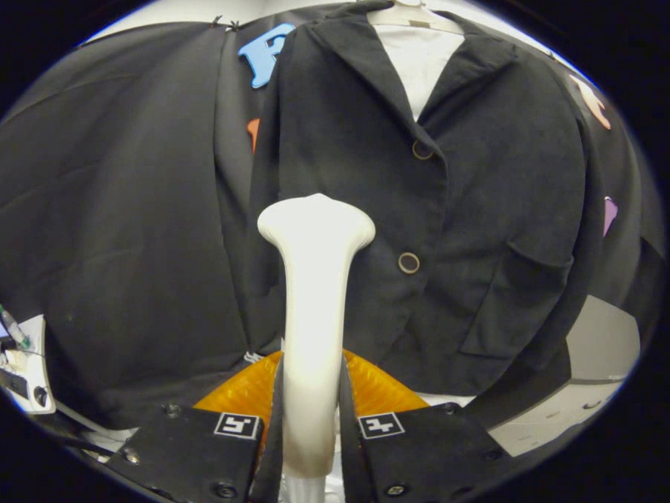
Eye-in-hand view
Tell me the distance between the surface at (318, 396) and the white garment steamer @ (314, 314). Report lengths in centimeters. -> Around 5.0 centimeters.
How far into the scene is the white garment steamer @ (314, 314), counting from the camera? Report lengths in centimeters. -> Around 12.1 centimeters.
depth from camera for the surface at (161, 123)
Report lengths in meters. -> Around 0.446 meters.
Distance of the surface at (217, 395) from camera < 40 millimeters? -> No.
